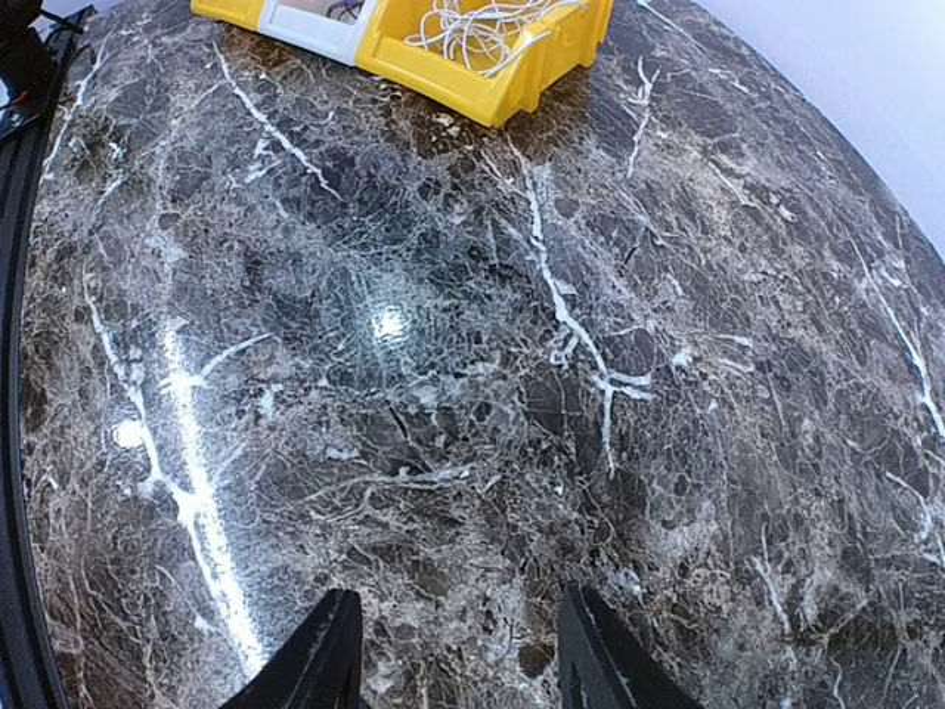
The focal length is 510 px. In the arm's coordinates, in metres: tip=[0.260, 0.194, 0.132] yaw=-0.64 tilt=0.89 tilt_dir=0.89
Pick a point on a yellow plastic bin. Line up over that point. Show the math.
Yellow plastic bin: at (490, 102)
Spot straight below the gripper: (447, 595)
Gap right in the picture ≈ 0.023 m
Gap up in the picture ≈ 0.265 m
Picture right, in the arm's axes = (cos(yaw), sin(yaw)) = (cos(-0.64), sin(-0.64)) = (0.802, -0.597)
Picture up, in the arm's axes = (-sin(yaw), cos(yaw)) = (0.597, 0.802)
Move = gap right × picture right + gap up × picture up = 0.023 × (0.802, -0.597) + 0.265 × (0.597, 0.802) = (0.177, 0.199) m
Goal = tip + move = (0.260, 0.194) + (0.177, 0.199) = (0.437, 0.393) m
Distance to move = √(0.177² + 0.199²) = 0.266 m
Lined up before moving (within 0.02 m)? 0.266 ≥ 0.02, so no
